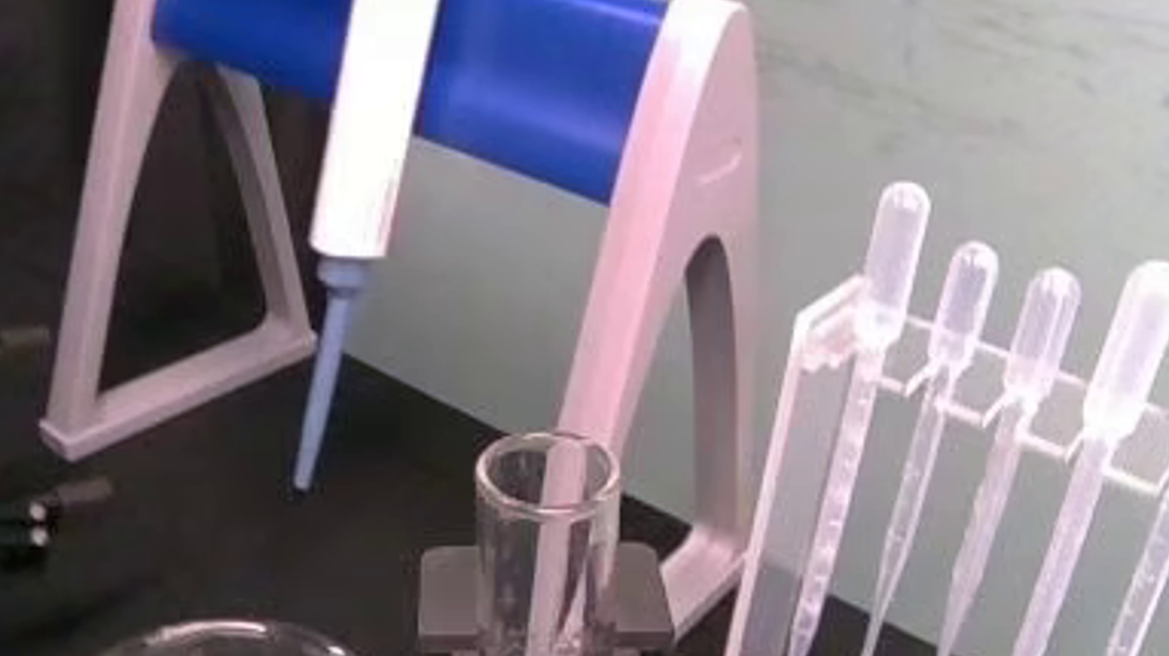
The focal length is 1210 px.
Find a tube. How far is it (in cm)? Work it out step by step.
Pixel: (547, 483)
Edge pixels: (480, 631), (608, 631)
Apparent size = 608 - 480 = 128 px
True size ≈ 1.5 cm
Distance from the camera = focal length · true size / apparent size = 1210 · 1.5 / 128 = 14.2 cm
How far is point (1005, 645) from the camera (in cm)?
79.9
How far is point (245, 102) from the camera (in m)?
0.600
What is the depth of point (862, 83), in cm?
75.1
